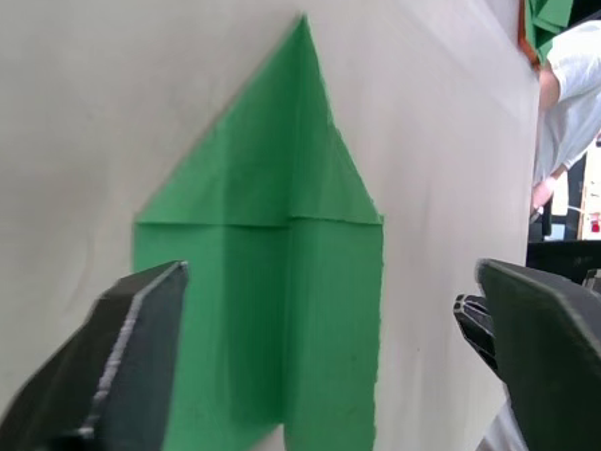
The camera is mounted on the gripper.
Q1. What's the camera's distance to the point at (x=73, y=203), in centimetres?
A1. about 11.5 cm

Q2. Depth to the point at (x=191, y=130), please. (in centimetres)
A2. about 14.4 cm

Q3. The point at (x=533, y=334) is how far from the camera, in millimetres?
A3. about 79 mm

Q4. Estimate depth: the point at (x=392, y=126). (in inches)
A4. about 10.3 in

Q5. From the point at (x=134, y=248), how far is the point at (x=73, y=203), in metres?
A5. about 0.021 m

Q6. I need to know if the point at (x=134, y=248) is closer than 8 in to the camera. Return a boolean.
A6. true

